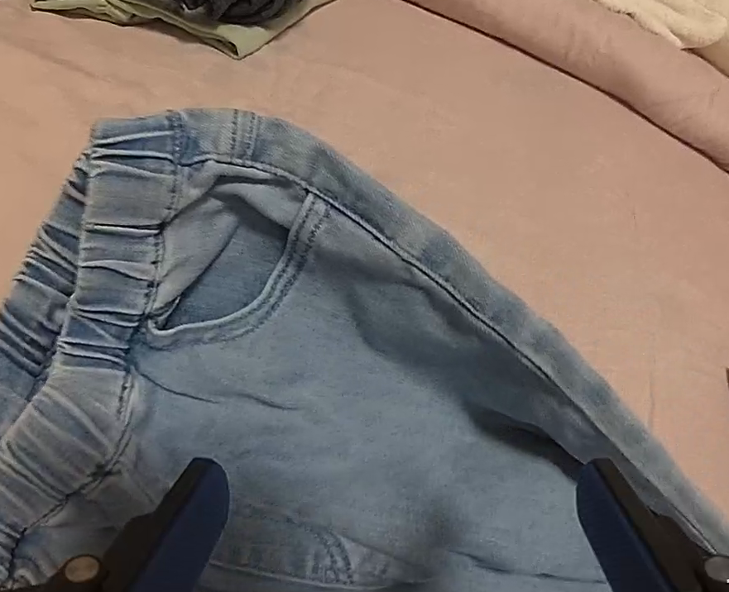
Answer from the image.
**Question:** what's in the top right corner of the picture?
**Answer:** a cream, soft-looking piece of fabric

**Question:** i need the depth for the point at (80, 430)
(in cm)
**Answer:** 14.9

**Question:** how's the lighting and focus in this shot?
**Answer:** dim indoor light, a bit soft

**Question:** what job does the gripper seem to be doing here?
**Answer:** it looks like it's handling a pair of jeans laid out on a bed, maybe to fold them.

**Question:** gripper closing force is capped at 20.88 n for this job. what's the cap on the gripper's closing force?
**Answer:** the closing force is capped at 20.88 n.

**Question:** How far from the point at (432, 102) is the point at (80, 430) in cm?
**Answer:** 33.2

